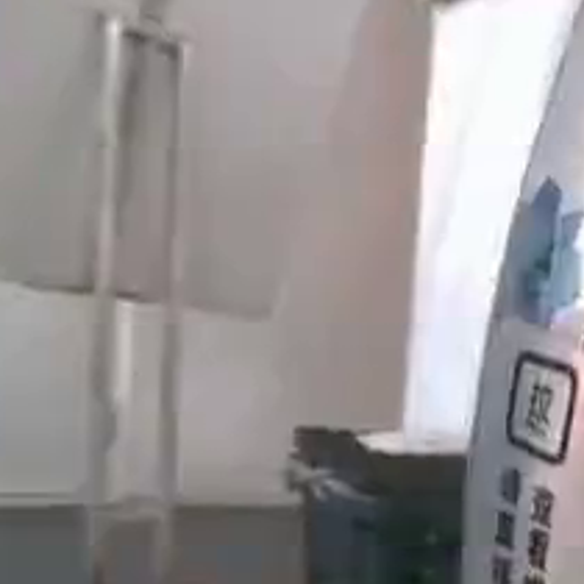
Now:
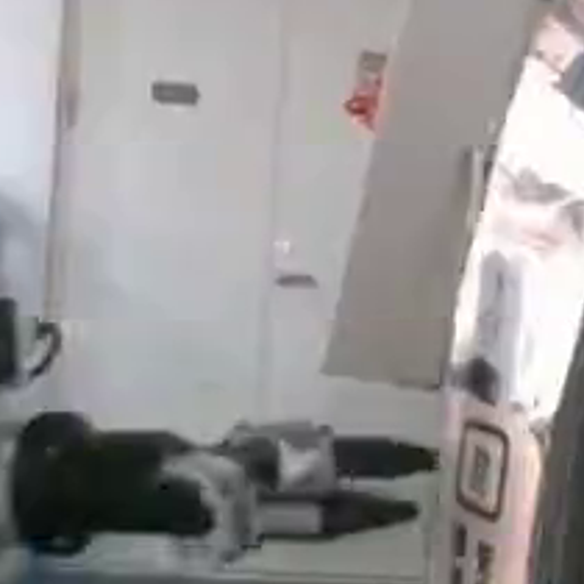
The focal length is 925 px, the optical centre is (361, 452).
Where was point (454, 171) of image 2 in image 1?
[87, 32]
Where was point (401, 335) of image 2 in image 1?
[28, 225]
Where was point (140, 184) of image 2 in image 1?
out of view
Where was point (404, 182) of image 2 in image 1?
[24, 38]
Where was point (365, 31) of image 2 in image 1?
out of view
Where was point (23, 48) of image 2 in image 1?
out of view
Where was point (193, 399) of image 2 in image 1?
out of view
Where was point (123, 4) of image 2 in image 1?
out of view
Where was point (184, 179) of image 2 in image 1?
out of view
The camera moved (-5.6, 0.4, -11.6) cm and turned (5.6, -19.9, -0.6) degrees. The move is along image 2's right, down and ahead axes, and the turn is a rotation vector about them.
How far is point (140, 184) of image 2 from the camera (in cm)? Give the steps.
In image 1: out of view, so can't triangulate
Depth by eye ≈ 300.4 cm
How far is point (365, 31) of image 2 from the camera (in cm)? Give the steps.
In image 1: out of view, so can't triangulate
Depth by eye ≈ 310.2 cm
